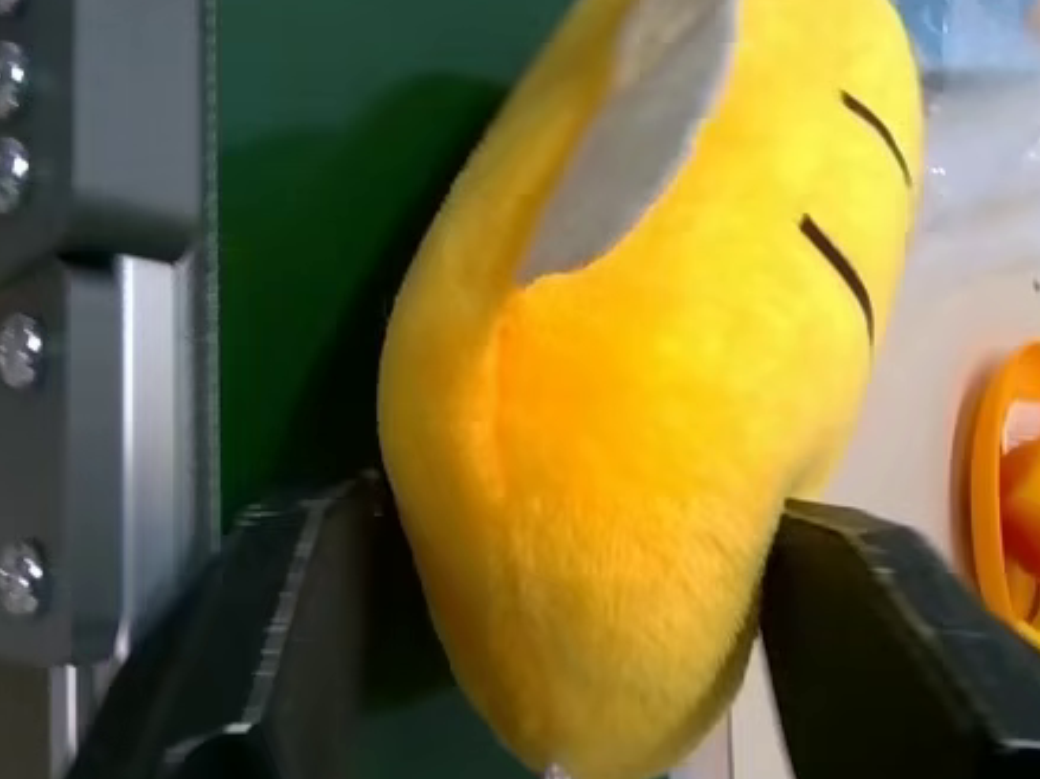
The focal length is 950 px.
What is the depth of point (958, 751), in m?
0.065
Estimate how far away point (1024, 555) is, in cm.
41.3
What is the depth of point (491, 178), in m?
0.093
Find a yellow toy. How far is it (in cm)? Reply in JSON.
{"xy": [647, 294], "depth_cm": 8.5}
